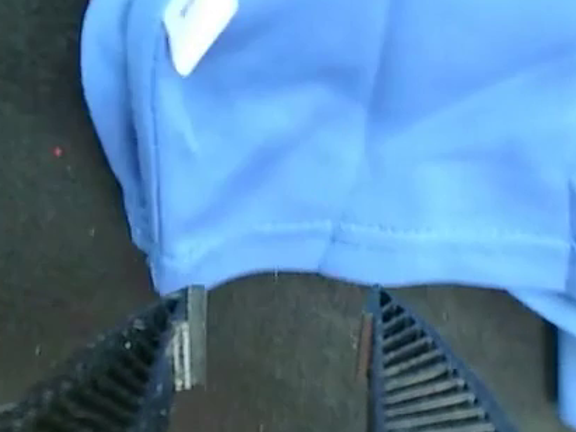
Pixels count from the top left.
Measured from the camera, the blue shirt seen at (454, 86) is 6.4 inches away.
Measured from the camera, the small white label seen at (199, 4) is 5.4 inches away.
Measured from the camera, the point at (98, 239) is 6.6 inches away.
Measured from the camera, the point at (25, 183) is 6.2 inches away.
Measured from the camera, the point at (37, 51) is 5.6 inches away.
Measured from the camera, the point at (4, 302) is 6.8 inches away.
